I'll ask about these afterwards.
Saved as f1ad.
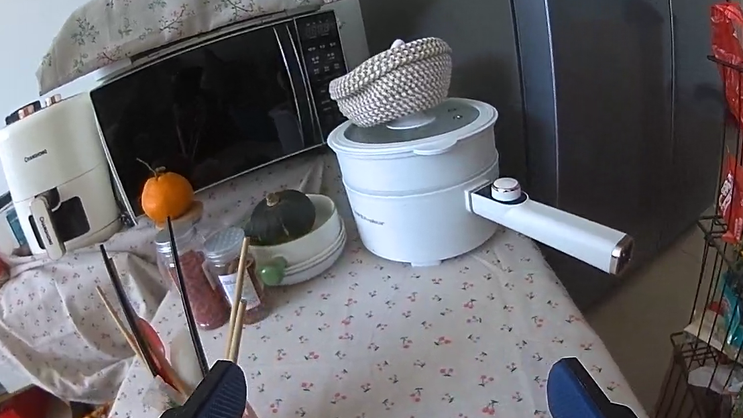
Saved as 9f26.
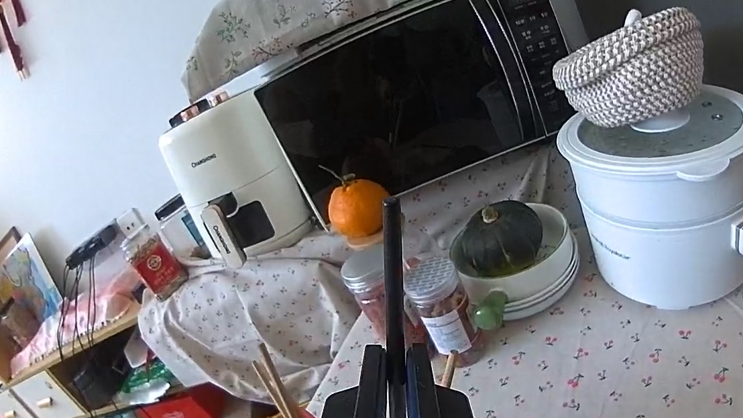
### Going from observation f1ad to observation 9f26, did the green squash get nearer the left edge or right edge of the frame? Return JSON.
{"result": "right edge"}

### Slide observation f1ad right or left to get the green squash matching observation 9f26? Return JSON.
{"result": "right"}

